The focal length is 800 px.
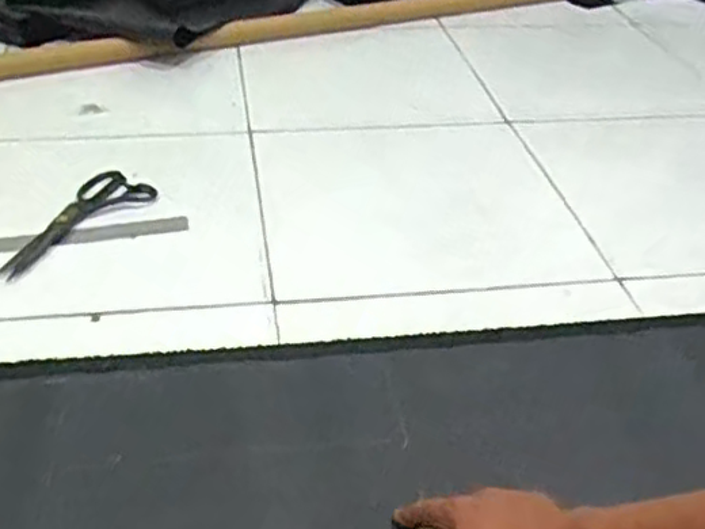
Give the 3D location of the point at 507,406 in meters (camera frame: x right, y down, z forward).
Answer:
(0.144, 0.131, 0.745)

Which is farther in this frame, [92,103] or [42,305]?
[92,103]

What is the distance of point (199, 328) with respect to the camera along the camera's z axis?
2.721 feet

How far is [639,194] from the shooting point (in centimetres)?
123.3

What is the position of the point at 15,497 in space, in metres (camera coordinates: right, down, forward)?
(-0.273, 0.189, 0.645)

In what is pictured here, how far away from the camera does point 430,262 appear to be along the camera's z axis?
1223 millimetres

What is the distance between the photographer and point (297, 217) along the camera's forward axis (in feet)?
3.990

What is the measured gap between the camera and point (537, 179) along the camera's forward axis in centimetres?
110.4

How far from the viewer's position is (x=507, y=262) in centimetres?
119.2

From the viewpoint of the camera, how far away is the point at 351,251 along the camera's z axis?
4.062ft

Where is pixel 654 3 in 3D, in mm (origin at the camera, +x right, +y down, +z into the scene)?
(656, -568, 1754)

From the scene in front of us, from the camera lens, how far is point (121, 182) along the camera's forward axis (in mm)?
1014

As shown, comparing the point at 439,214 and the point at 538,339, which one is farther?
the point at 439,214

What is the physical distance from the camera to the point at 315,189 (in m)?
1.198

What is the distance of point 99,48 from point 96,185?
0.373 metres

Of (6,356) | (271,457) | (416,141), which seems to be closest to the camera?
(271,457)

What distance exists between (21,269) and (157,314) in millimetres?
161

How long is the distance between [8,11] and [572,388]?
1.127 metres

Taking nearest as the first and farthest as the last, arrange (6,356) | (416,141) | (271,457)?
(271,457) < (6,356) < (416,141)

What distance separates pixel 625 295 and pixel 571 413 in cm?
23.0

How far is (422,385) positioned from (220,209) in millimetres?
364

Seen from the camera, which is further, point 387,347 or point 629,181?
point 629,181

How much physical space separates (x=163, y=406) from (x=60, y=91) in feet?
2.298
